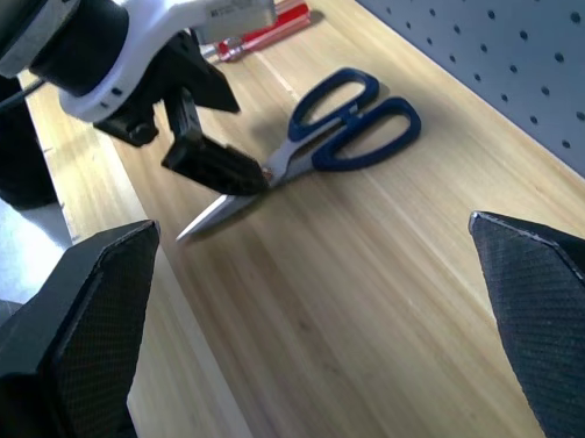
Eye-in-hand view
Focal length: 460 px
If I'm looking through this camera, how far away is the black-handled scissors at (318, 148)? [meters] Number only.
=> 0.304
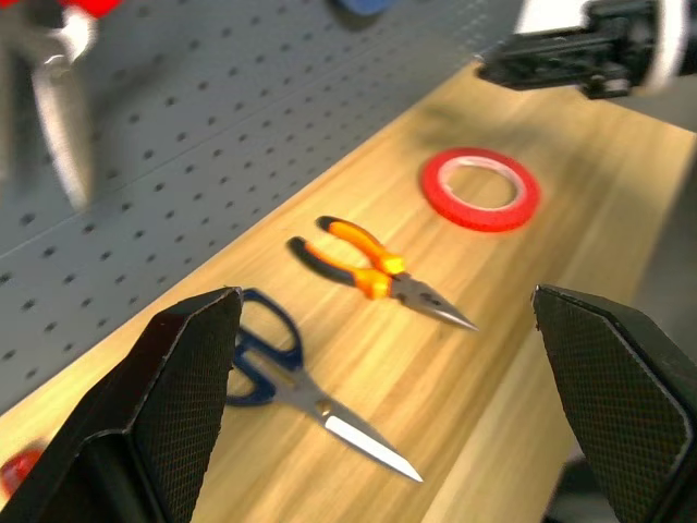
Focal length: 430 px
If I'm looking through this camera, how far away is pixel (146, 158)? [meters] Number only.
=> 0.265
